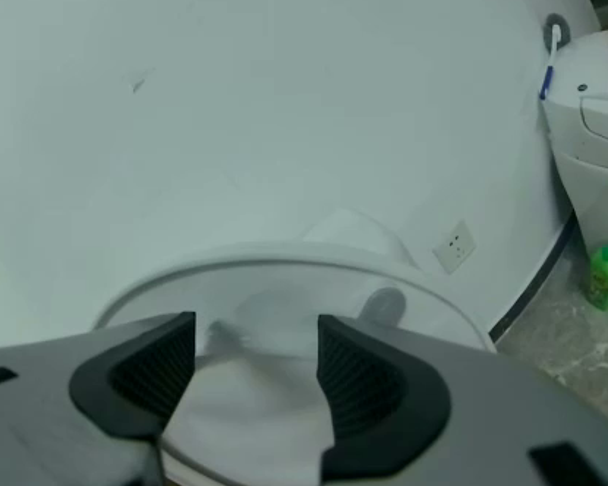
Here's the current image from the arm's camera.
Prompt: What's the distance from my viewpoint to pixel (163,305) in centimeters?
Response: 12.0 cm.

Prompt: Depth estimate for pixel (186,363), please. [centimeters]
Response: 10.1 cm.

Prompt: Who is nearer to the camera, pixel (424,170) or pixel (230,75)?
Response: Pixel (230,75).

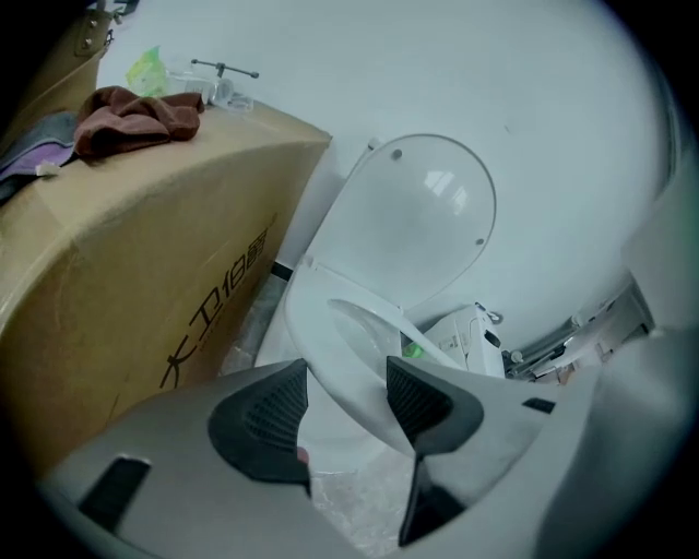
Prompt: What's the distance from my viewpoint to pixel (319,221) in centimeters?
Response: 58.5 cm.

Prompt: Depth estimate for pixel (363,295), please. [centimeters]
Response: 42.1 cm.

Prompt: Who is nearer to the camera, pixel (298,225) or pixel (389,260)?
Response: Pixel (389,260).

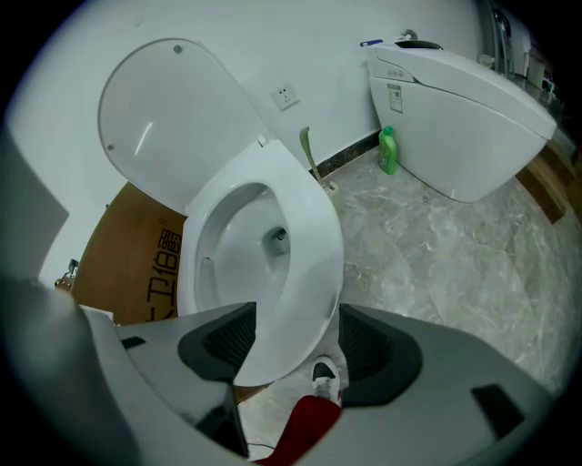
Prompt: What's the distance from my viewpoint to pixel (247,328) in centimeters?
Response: 8.1 cm.

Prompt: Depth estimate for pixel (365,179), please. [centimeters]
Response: 58.9 cm.

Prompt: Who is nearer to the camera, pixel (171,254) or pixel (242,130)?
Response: Pixel (242,130).

